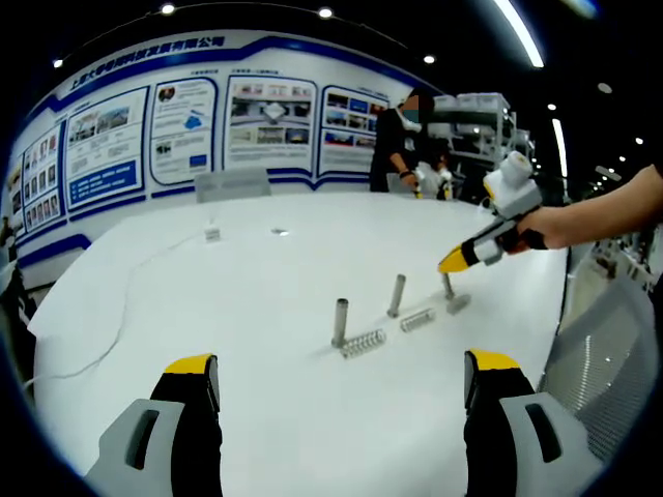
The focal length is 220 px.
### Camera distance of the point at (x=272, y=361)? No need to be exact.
195 millimetres

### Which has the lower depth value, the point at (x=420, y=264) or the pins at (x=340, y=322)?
the pins at (x=340, y=322)

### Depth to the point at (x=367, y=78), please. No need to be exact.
2050 millimetres

